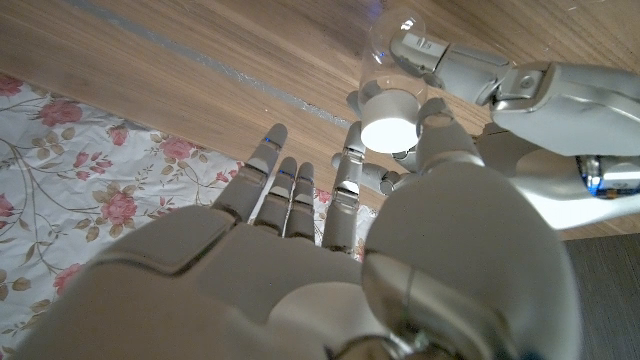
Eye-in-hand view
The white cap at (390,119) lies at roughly 0.137 m from the camera.
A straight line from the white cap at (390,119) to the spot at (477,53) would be 0.062 m long.
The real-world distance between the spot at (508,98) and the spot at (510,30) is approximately 0.147 m.
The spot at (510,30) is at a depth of 0.218 m.
